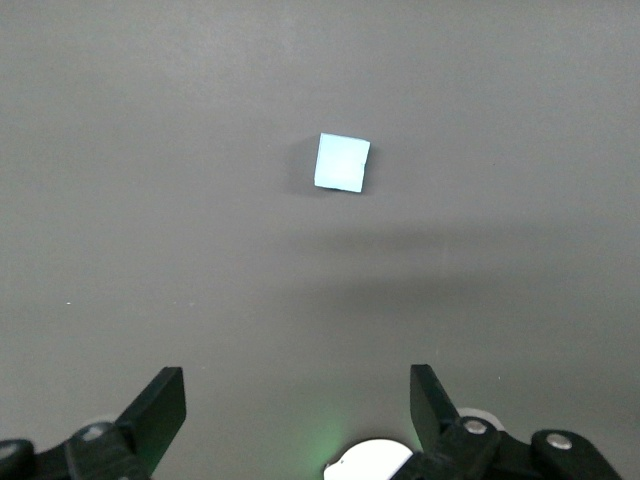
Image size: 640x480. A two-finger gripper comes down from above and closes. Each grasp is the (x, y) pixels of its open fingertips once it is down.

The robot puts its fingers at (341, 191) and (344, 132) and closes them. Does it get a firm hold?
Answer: Yes

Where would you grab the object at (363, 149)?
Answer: [[309, 156], [369, 166]]

